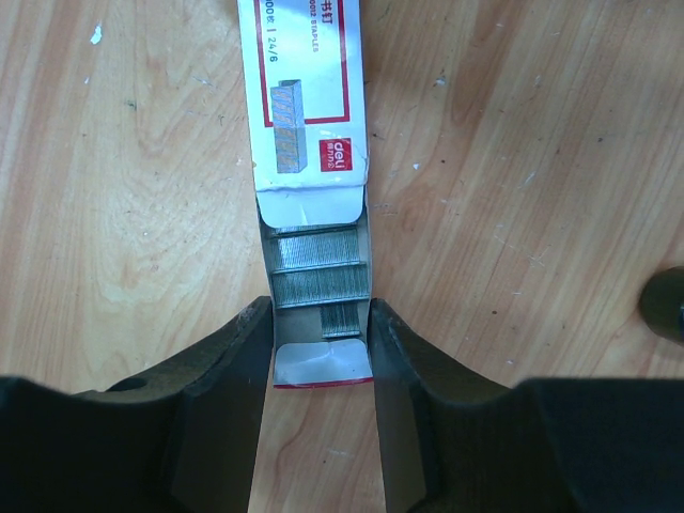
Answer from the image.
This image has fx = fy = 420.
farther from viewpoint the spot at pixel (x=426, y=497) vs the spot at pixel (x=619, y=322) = The spot at pixel (x=619, y=322).
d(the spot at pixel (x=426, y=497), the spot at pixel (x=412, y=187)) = 10.4 cm.
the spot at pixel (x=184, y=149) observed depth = 14.8 cm.
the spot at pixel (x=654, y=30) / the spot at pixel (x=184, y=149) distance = 16.6 cm.
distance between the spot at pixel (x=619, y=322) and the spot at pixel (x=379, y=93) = 12.2 cm.
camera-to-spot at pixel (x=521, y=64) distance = 14.1 cm.
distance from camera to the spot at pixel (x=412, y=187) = 14.8 cm.
